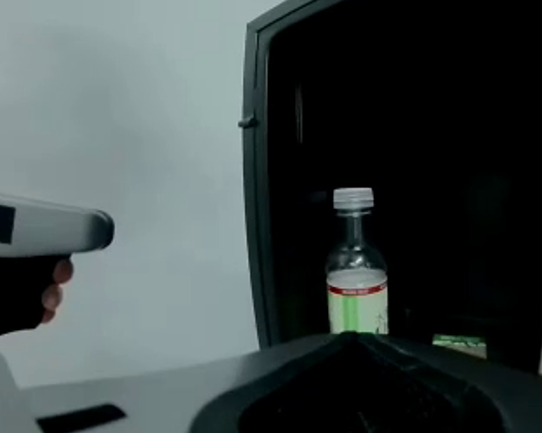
> What distance is the green-label bottle seen at (356, 268) from the camera at in metres?
0.234
> Would the surface at (231, 65) be farther from the viewpoint than the surface at (249, 28)? (Y/N)
Y.
> please estimate depth for the surface at (207, 49)
Measure in metres.
0.583
